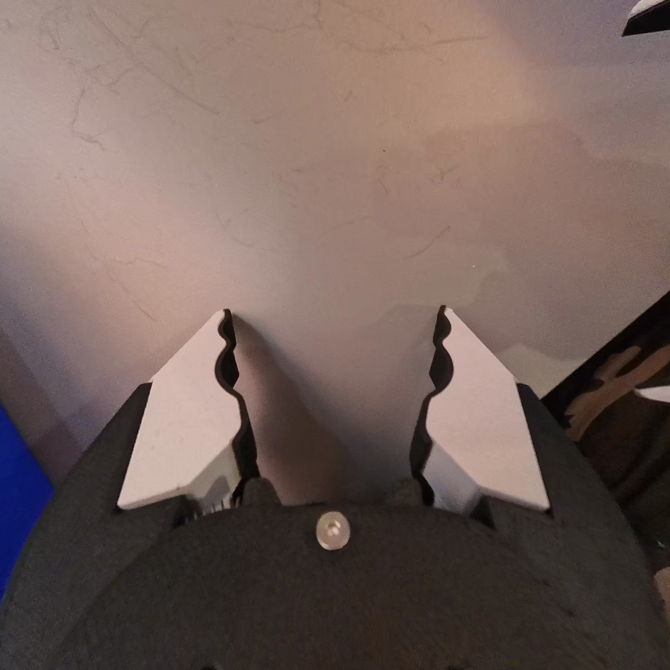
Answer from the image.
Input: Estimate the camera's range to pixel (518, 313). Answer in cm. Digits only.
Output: 14.8
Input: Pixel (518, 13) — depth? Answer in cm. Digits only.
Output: 16.8
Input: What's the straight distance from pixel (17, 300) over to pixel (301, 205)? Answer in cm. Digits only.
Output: 16.1
